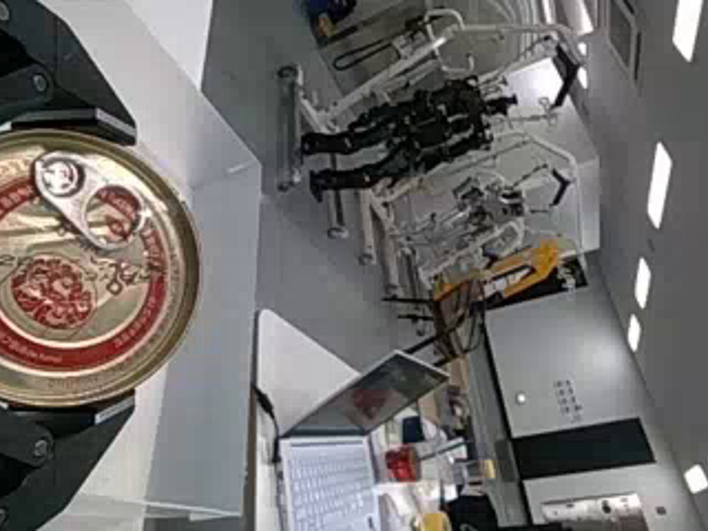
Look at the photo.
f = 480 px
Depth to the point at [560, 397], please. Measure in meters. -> 6.411 meters
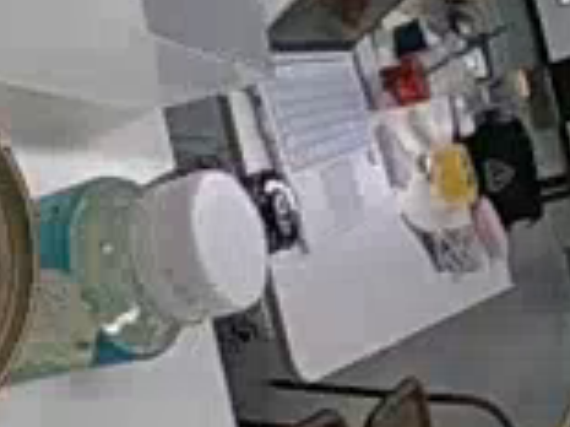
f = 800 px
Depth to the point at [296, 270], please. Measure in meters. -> 0.903 meters
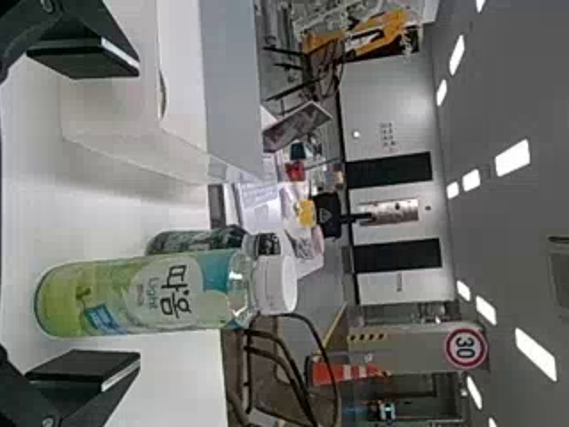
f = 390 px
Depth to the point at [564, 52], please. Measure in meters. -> 2.929 meters
